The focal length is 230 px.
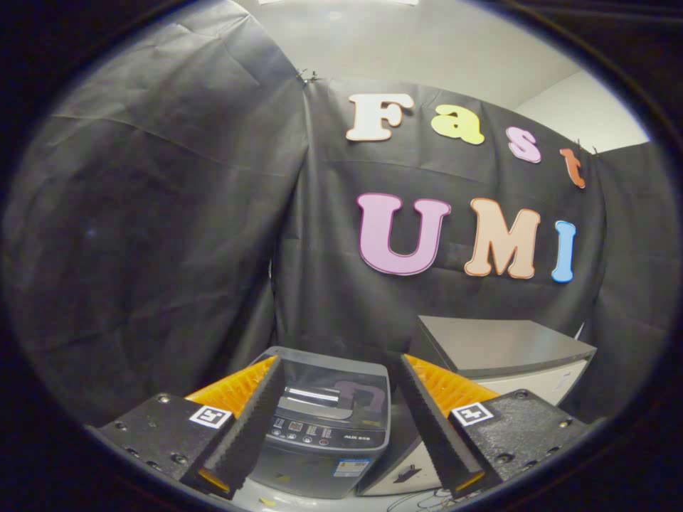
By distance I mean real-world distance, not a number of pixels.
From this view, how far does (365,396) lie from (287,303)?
1.420 ft

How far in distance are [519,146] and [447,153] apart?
39.0cm

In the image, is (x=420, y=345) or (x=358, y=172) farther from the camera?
(x=358, y=172)

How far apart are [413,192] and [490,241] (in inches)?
12.71

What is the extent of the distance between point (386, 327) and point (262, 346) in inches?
16.81

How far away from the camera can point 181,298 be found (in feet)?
1.298

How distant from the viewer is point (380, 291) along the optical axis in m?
0.762

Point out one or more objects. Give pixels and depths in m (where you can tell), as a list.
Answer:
- boxy cabinet (512, 355): 0.281 m
- washing machine (324, 426): 0.338 m
- square printed marker (210, 416): 0.056 m
- sticker (352, 466)
- pale ceiling (413, 43)

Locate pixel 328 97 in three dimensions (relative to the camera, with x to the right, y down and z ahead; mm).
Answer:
(-61, -761, 755)

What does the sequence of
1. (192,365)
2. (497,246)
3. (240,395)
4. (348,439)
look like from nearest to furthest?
(240,395)
(348,439)
(192,365)
(497,246)

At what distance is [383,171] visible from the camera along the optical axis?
73.9cm

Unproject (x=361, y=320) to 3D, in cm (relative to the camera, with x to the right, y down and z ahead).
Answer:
(6.7, 25.5, 77.5)

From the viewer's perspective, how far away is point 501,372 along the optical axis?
0.242 metres

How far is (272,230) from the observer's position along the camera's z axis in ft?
2.207

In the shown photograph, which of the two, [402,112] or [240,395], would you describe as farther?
[402,112]

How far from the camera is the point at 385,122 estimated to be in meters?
0.735

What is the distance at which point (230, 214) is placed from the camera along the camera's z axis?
0.513 metres

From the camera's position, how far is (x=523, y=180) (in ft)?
2.157
